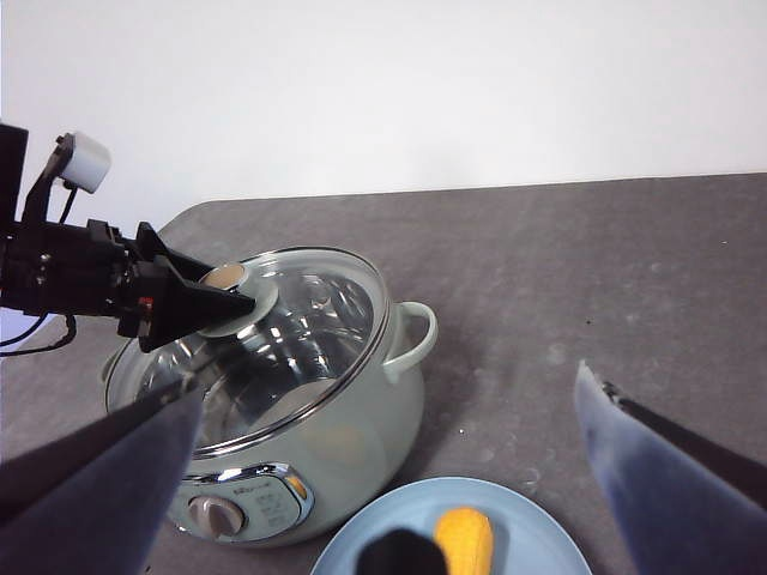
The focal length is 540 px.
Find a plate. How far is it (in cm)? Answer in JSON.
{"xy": [545, 527], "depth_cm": 37.9}
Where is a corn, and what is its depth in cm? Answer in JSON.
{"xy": [466, 543], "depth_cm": 36.1}
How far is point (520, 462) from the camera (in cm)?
44.3
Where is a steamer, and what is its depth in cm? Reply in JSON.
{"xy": [349, 437], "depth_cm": 38.7}
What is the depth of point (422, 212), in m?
0.819
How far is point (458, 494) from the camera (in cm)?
41.6
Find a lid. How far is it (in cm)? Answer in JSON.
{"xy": [306, 342], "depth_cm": 53.7}
